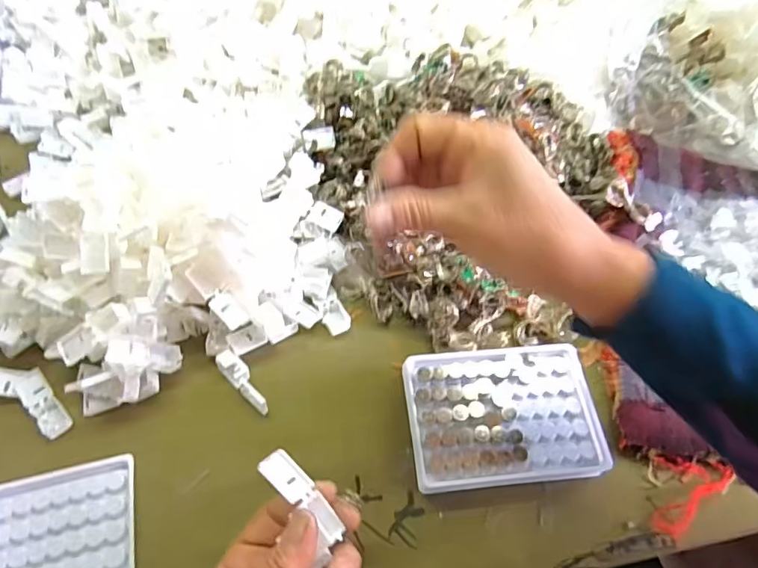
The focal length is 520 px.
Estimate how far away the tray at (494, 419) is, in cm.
37.4
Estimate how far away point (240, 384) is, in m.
0.38
